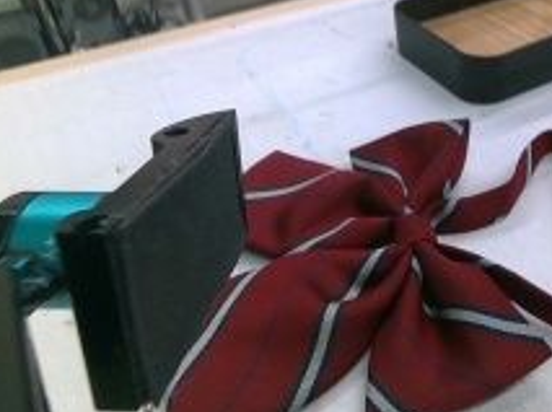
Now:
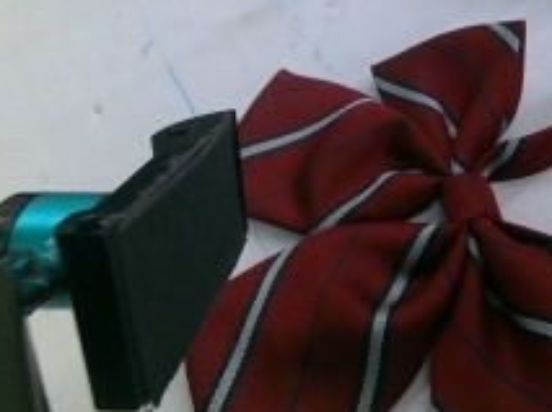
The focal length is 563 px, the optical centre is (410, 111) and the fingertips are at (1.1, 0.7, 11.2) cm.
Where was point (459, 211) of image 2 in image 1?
[406, 238]
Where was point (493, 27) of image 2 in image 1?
[446, 122]
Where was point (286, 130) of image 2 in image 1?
[275, 186]
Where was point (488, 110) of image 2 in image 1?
[436, 173]
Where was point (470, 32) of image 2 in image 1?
[428, 126]
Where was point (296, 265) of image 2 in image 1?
[267, 275]
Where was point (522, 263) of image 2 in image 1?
[452, 271]
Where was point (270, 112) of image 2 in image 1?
[264, 174]
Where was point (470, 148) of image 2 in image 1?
[420, 199]
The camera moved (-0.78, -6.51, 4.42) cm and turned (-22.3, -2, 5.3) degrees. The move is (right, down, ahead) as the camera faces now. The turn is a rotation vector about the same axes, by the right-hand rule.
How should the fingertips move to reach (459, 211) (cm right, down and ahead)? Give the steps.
Match in image 1: (406, 238)
Lens distortion: small
Corrected for the turn = (406, 238) rotated by (22.3, 2, -5.3) degrees = (427, 15)
Disparity in y = 15 - 211 = -196 px
Pixels from centre = 15 - 111 = -96 px
Depth = (focal length * move down - pixels from centre * move ahead) / disparity = (563 * (-6.51) - (-96) * 4.42) / (-196) = (-3665.13 - (-424.32)) / (-196) = -3240.81 / (-196) = 16.5 cm
Right of the camera = (x - centre x) * depth / focal length = (459 - 410) * 16.5 / 563 = 1.4 cm
Down from the camera = (y - centre y) * depth / focal length = (211 - 111) * 16.5 / 563 = 2.9 cm
From the fingertips = (right, down, depth) - fingertips = (1.4, 2.9, 16.5) - (1.1, 0.7, 11.2) = (0.3, 2.2, 5.3) cm
Between the fingers? no
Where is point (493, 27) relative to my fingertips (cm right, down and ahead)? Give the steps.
Match in image 1: (446, 122)
Lens distortion: small
Corrected for the turn = (446, 122) rotated by (22.3, 2, -5.3) degrees = (460, -112)
Disparity in y = -112 - 27 = -139 px
Pixels from centre = -112 - 111 = -223 px
Depth = (focal length * move down - pixels from centre * move ahead) / disparity = (563 * (-6.51) - (-223) * 4.42) / (-139) = (-3665.13 - (-985.66)) / (-139) = -2679.47 / (-139) = 19.3 cm
Right of the camera = (x - centre x) * depth / focal length = (493 - 410) * 19.3 / 563 = 2.8 cm
Down from the camera = (y - centre y) * depth / focal length = (27 - 111) * 19.3 / 563 = -2.9 cm
From the fingertips = (right, down, depth) - fingertips = (2.8, -2.9, 19.3) - (1.1, 0.7, 11.2) = (1.7, -3.6, 8.1) cm
Between the fingers? no
